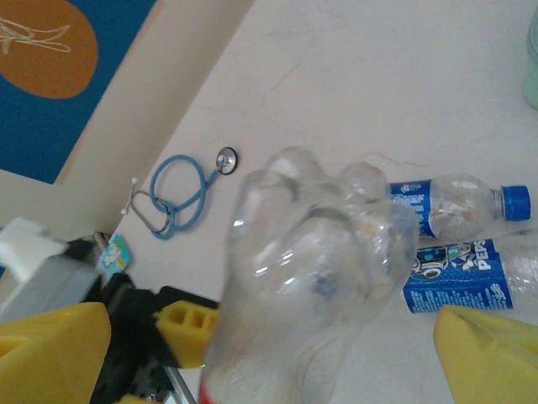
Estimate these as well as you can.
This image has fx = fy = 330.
Measured from the gripper fingertips, where does the bottle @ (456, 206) sit? Use centimeters and the camera axes x right, y forward, z up, and give x, y, z.
Answer: (16.2, 18.9, 3.0)
